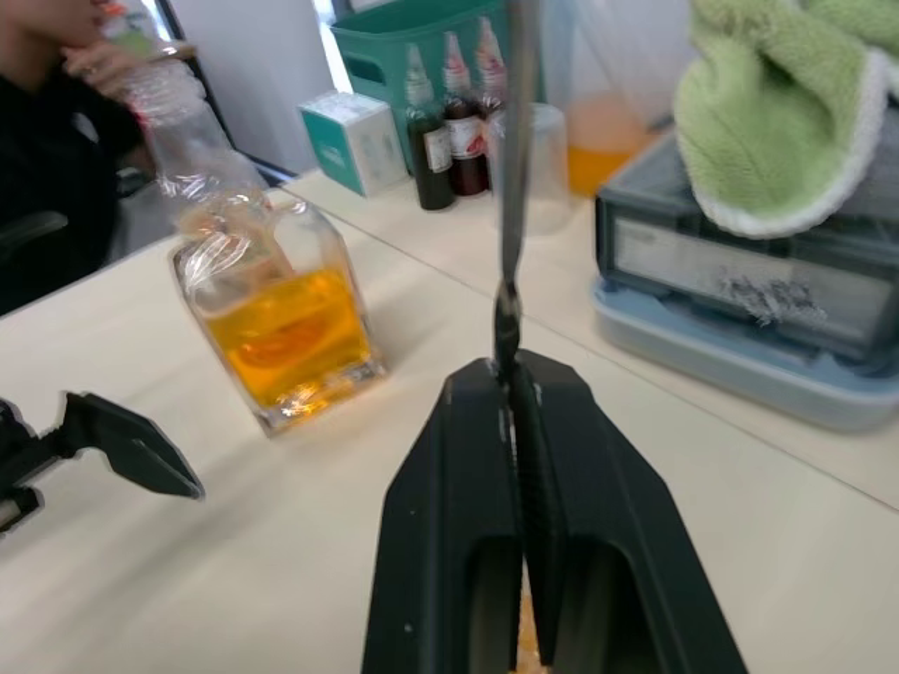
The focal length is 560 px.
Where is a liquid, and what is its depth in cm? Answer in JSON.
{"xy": [298, 336], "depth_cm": 32.0}
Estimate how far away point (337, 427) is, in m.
0.346
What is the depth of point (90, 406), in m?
0.215
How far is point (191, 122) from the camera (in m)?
0.322
